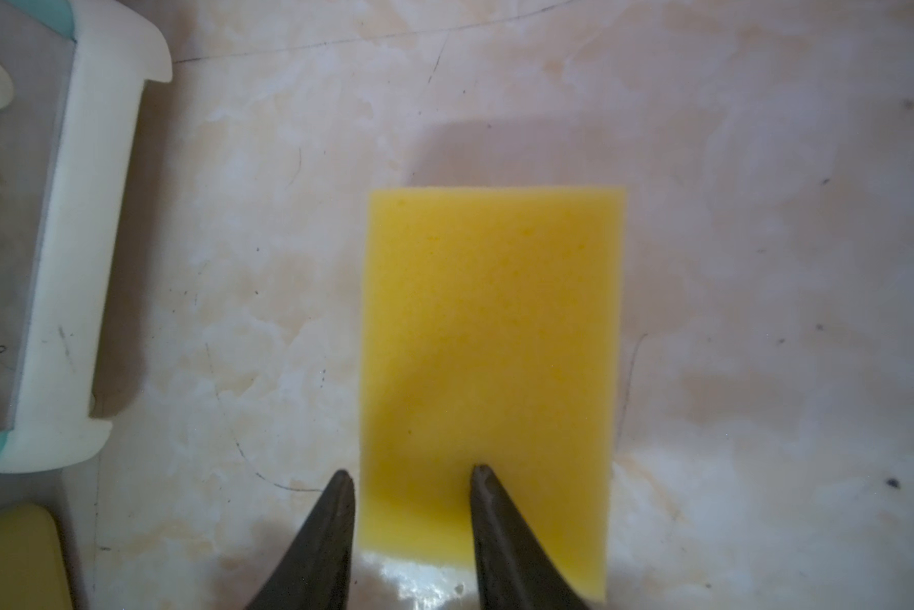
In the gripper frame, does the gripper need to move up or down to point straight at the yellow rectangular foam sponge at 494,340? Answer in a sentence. In the tool frame, the vertical direction toward the yellow rectangular foam sponge at 494,340 is up.
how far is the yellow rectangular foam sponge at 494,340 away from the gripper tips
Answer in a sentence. The straight-line distance between the gripper tips and the yellow rectangular foam sponge at 494,340 is 1.8 inches.
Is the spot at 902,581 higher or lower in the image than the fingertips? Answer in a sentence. The spot at 902,581 is lower in the image.
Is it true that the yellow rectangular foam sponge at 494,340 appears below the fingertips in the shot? No.
